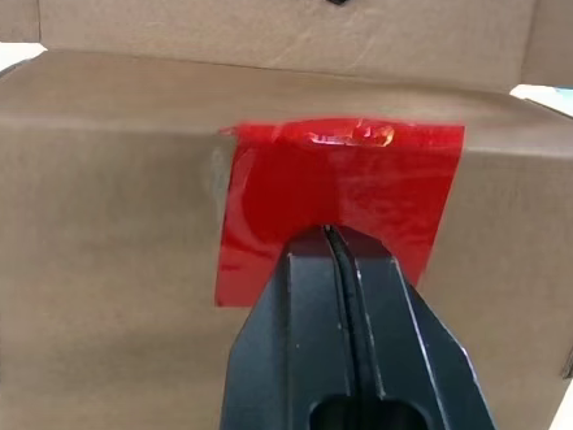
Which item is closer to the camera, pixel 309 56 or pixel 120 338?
pixel 120 338

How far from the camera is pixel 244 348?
64mm

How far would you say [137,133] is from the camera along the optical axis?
0.301 feet

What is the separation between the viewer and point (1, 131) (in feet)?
0.292

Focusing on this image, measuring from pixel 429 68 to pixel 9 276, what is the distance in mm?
134

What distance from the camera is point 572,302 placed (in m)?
0.121

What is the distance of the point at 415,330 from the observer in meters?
0.064

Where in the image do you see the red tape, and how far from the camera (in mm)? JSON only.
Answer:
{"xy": [331, 178], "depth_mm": 98}

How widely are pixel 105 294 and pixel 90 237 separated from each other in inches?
0.51

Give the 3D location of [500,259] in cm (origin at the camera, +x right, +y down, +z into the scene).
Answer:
(4.7, 1.0, 11.1)

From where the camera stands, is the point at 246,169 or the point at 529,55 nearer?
the point at 246,169

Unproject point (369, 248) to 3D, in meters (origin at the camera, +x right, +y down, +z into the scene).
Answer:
(0.013, 0.005, 0.081)

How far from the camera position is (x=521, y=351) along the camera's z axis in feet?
0.409

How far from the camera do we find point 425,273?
0.109 meters

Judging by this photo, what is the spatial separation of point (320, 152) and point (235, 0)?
0.260 ft

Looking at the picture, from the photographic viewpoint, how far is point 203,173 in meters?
0.095
